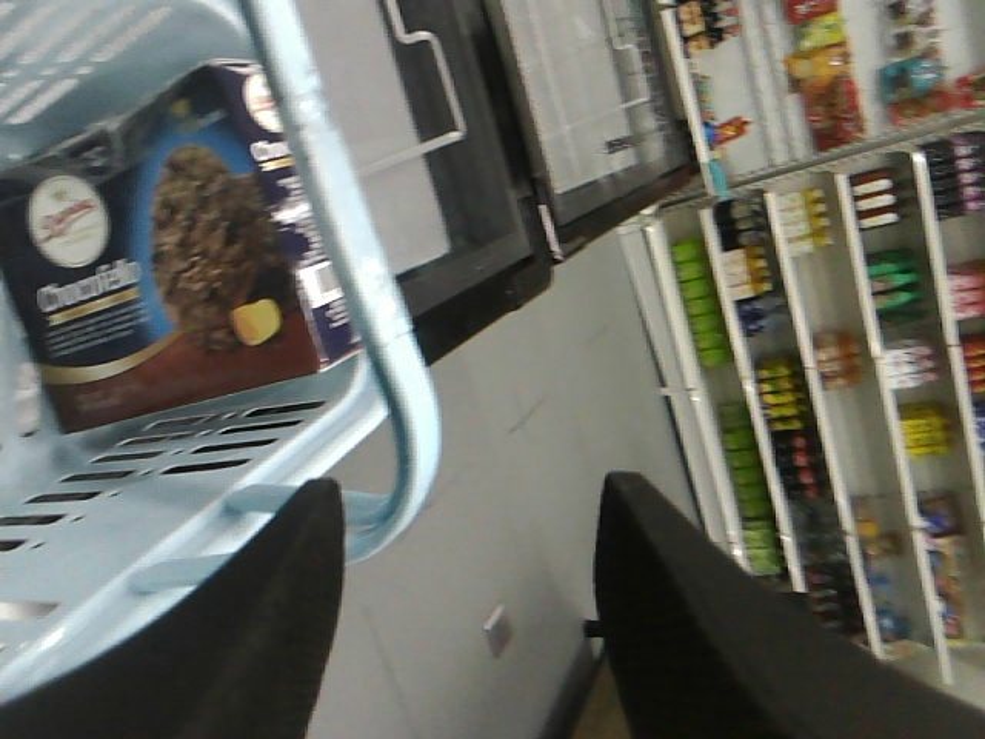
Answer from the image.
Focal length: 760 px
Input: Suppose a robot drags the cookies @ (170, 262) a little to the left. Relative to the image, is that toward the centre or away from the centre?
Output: Away from the centre.
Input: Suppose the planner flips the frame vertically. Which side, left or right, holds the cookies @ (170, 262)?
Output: Left.
